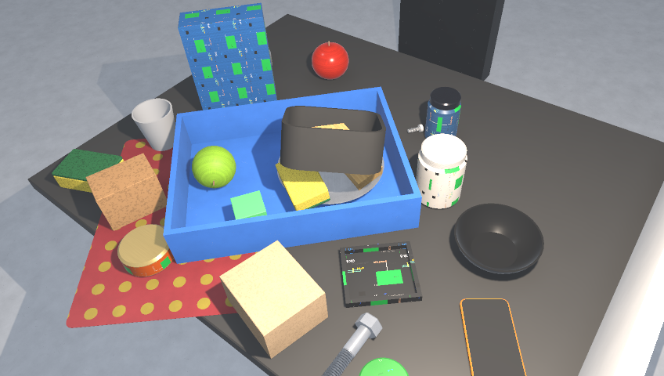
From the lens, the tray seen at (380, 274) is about 0.764 m away.
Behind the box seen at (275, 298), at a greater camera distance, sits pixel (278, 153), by 0.296 m.
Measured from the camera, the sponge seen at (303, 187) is 0.825 m away.
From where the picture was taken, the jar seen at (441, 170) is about 0.784 m away.
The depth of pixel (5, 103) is 2.203 m.
